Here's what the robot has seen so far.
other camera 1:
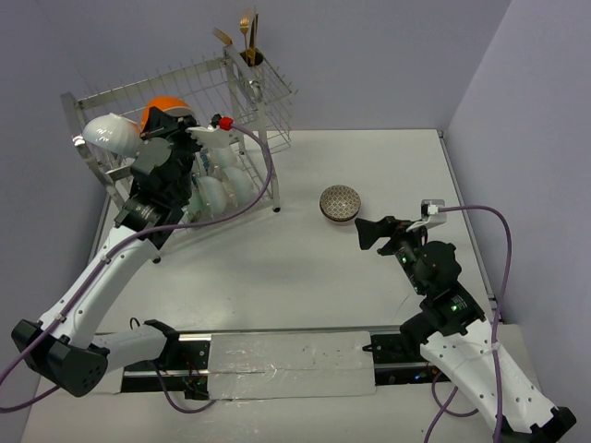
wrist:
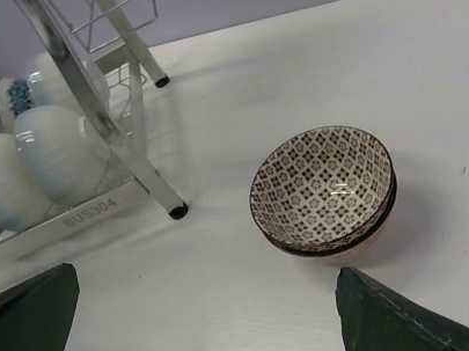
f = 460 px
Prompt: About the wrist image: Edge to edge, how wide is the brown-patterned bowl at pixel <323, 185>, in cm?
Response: 11.6 cm.

